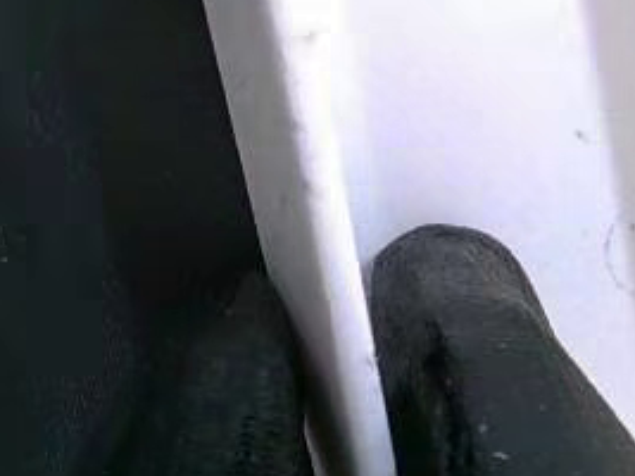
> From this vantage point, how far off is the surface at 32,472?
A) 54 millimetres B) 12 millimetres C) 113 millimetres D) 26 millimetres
C
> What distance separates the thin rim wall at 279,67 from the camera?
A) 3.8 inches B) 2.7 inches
B
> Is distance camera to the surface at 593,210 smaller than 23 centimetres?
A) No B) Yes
B
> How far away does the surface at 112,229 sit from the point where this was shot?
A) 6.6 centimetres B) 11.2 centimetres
B
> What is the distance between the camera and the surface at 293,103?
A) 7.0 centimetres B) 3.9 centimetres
A
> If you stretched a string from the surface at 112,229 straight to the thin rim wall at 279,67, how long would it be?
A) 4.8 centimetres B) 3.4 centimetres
A
